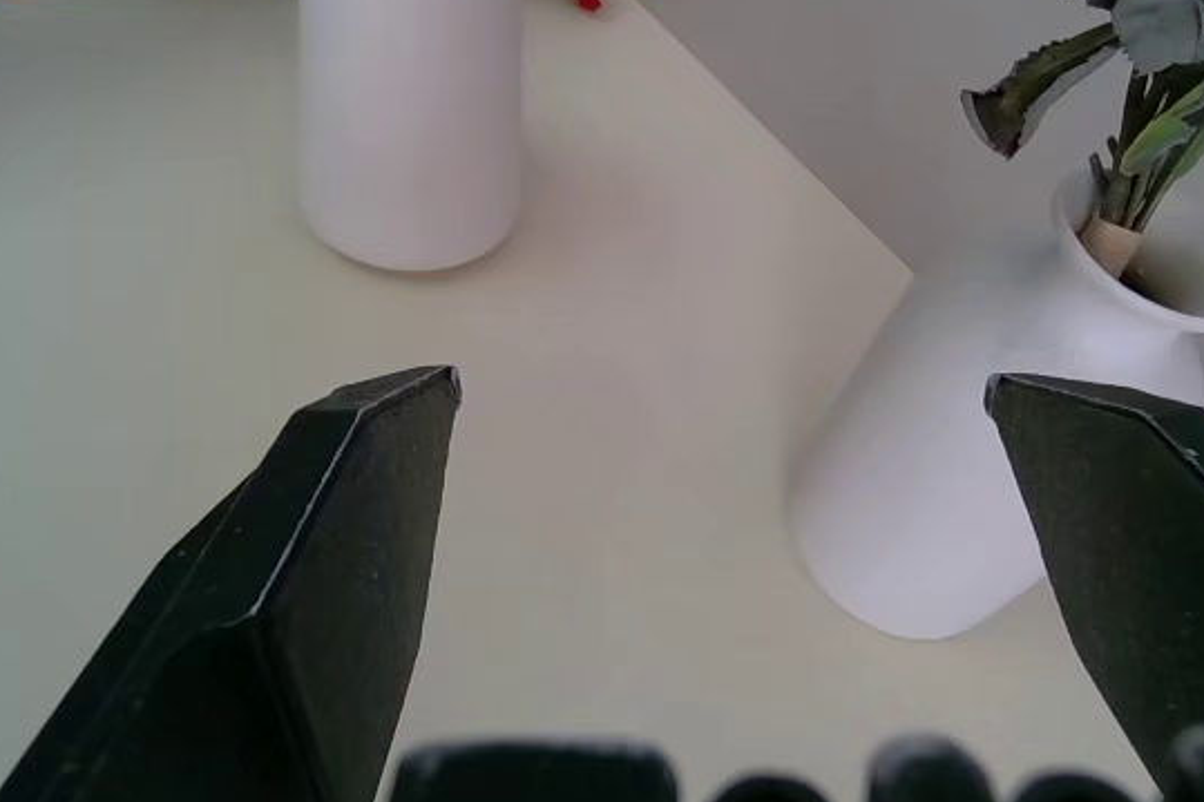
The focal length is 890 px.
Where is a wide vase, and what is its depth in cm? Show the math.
Location: (407, 21)
Endpoints: (300, 31), (521, 31)
Size in pixels = 521 - 300 = 221 px
Actual size ≈ 6.7 cm
Depth = focal length * actual size / size in pixels = 890 * 6.7 / 221 = 27.0 cm
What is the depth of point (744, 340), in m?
0.34
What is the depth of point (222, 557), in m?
0.06
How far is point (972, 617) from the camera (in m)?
0.27
